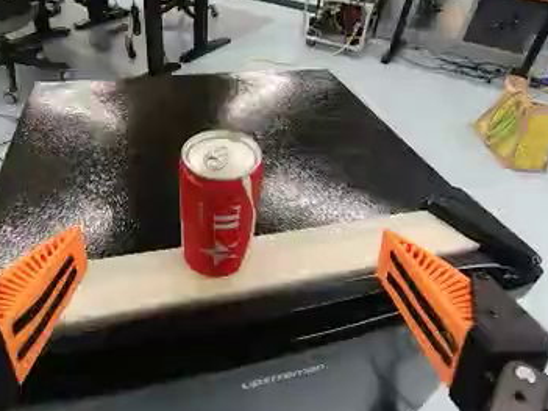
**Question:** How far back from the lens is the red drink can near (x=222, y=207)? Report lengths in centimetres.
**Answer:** 24.5 centimetres.

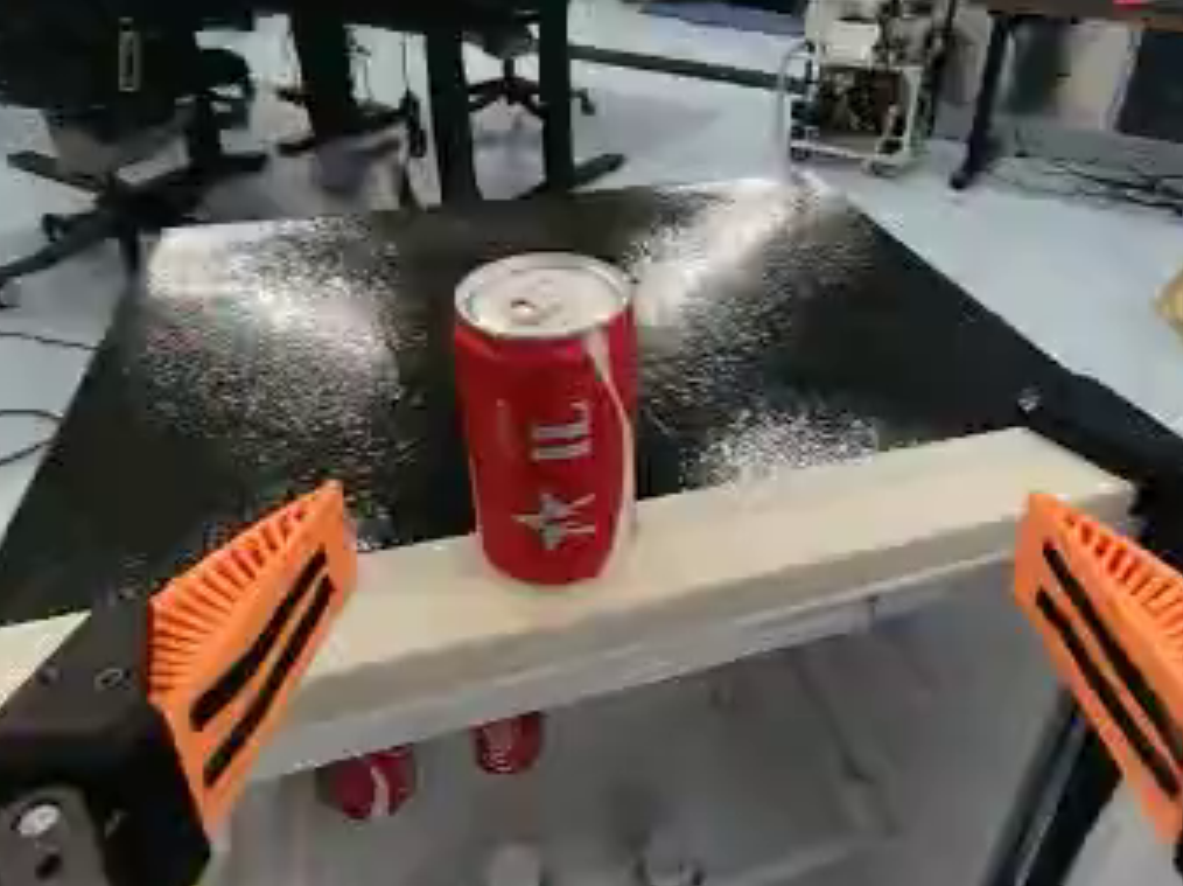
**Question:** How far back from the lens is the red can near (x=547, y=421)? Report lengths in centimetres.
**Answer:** 25.3 centimetres.

